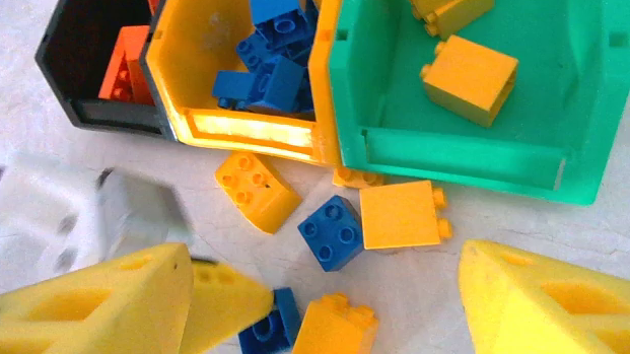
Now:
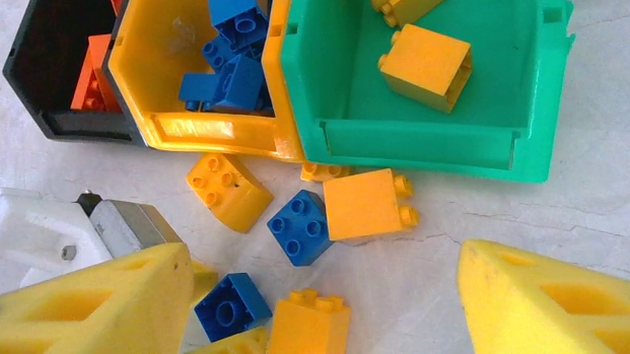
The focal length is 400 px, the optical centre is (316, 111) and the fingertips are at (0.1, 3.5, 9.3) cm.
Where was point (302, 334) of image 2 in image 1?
[330, 339]
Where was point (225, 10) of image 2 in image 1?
[266, 10]
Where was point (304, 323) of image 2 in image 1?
[333, 328]
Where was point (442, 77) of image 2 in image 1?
[488, 91]
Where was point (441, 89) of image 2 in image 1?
[486, 104]
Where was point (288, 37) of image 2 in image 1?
[337, 43]
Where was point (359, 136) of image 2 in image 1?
[401, 146]
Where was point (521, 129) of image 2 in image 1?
[573, 151]
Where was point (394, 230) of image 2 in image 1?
[432, 243]
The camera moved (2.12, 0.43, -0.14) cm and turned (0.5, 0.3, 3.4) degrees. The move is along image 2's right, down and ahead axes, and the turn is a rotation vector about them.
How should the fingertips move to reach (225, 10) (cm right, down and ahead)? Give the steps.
Same point in image 1: (266, 10)
Lens distortion: small
Corrected for the turn = (266, 10) rotated by (-0.5, -0.3, -3.4) degrees = (258, 17)
Shift in x = 258 − 225 = 33 px
Pixels from centre = 258 − 316 = -58 px
Depth = (focal length × move right − pixels from centre × move ahead) / shift = (400 × 2.12 − (-58) × (-0.14)) / 33 = (848 − 8.12) / 33 = 839.88 / 33 = 25.5 cm
Right of the camera = (x − centre x) × depth / focal length = (225 − 316) × 25.5 / 400 = -5.8 cm
Down from the camera = (y − centre y) × depth / focal length = (10 − 111) × 25.5 / 400 = -6.4 cm
From the fingertips = (right, down, depth) − fingertips = (-5.8, -6.4, 25.5) − (0.1, 3.5, 9.3) = (-5.9, -9.9, 16.2) cm
Between the fingers? no
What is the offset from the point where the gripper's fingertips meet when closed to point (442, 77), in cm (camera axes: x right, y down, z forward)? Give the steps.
Same point in image 1: (488, 91)
Lens distortion: small
Corrected for the turn = (488, 91) rotated by (-0.5, -0.3, -3.4) degrees = (484, 84)
Shift in x = 484 − 442 = 42 px
Pixels from centre = 484 − 316 = 168 px
Depth = (focal length × move right − pixels from centre × move ahead) / shift = (400 × 2.12 − 168 × (-0.14)) / 42 = (848 − (-23.52)) / 42 = 871.52 / 42 = 20.8 cm
Right of the camera = (x − centre x) × depth / focal length = (442 − 316) × 20.8 / 400 = 6.6 cm
Down from the camera = (y − centre y) × depth / focal length = (77 − 111) × 20.8 / 400 = -1.8 cm
From the fingertips = (right, down, depth) − fingertips = (6.6, -1.8, 20.8) − (0.1, 3.5, 9.3) = (6.5, -5.3, 11.5) cm
Between the fingers? no
